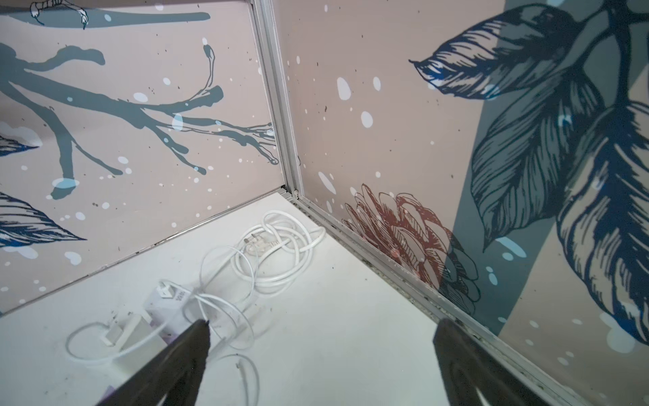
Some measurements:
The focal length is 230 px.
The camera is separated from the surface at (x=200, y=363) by 8.7 centimetres.
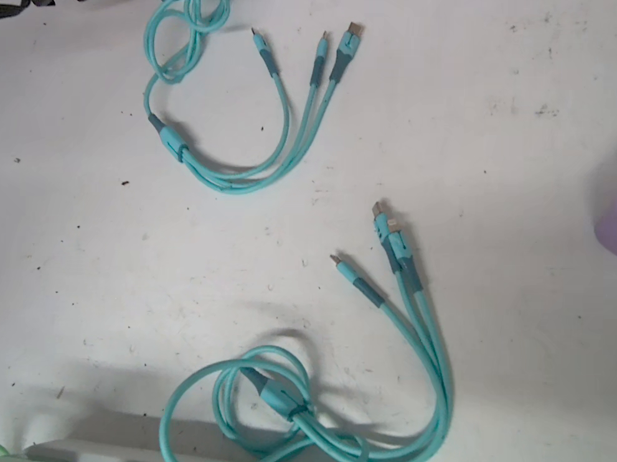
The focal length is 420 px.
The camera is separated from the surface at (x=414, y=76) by 25.9 centimetres.
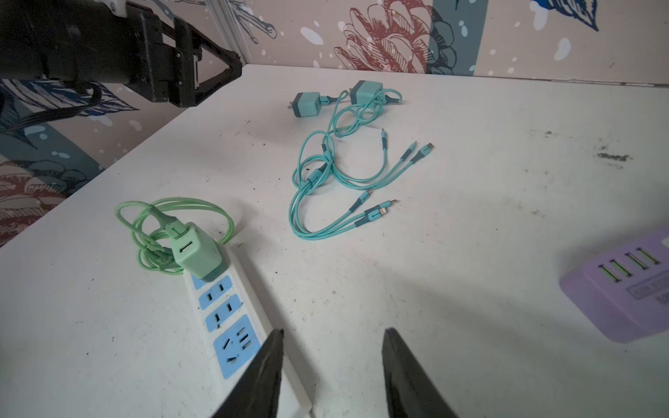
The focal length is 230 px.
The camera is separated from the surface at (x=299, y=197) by 30.8 centimetres.
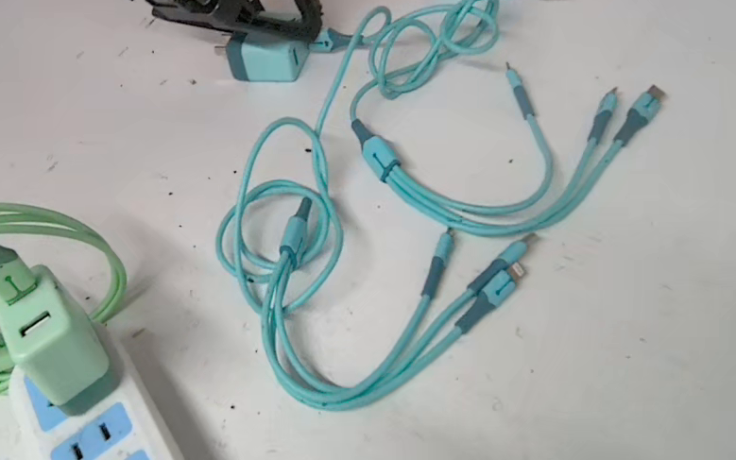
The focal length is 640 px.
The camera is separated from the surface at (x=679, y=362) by 26.6 centimetres.
